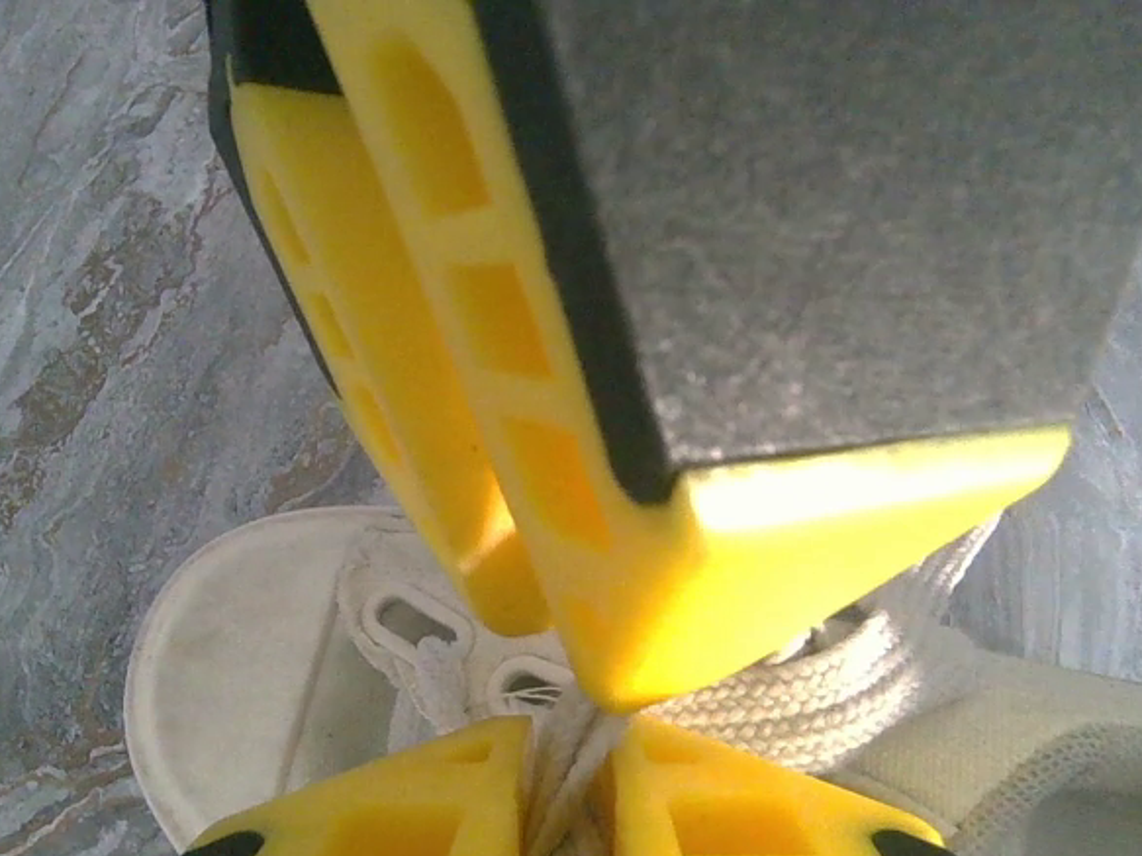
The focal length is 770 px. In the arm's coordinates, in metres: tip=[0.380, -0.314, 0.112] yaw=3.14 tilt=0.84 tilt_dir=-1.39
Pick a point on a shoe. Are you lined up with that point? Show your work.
Shoe: at (308, 647)
Where the gripper would land if lowered straight down: (566, 760)
Gap right in the picture ~ -0.058 m
Gap up in the picture ~ 0.022 m
Picture right, in the arm's axes = (cos(yaw), sin(yaw)) = (cos(3.14), sin(3.14)) = (-1.000, 0.002)
Picture up, in the arm's axes = (-sin(yaw), cos(yaw)) = (-0.002, -1.000)
Move = gap right * picture right + gap up * picture up = -0.058 * (-1.000, 0.002) + 0.022 * (-0.002, -1.000) = (0.058, -0.022) m
Target = tip + move = (0.380, -0.314) + (0.058, -0.022) = (0.438, -0.336) m
Length of the move = sqrt(0.058**2 + (-0.022)**2) = 0.062 m
Lined up (within 0.02 m)? 0.062 >= 0.02, so no
